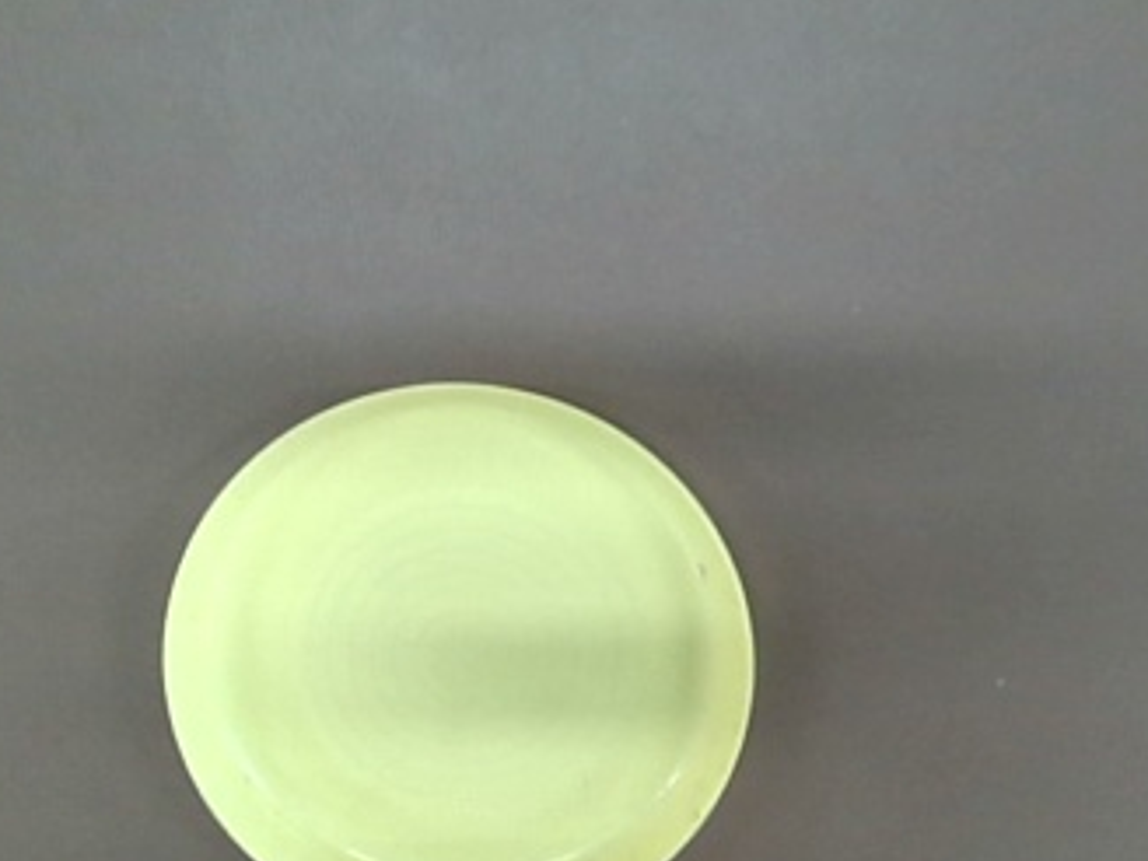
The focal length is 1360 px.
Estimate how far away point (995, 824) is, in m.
0.46
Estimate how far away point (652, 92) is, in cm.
40.0
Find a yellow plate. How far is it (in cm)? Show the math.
Pixel: (460, 621)
Edge pixels: (166, 663), (750, 663)
Span in the image = 750 - 166 = 584 px
Physical span ≈ 18.6 cm
Distance = focal length * physical span / span in the image = 1360 * 18.6 / 584 = 43.3 cm
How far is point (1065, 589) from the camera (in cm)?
43.9
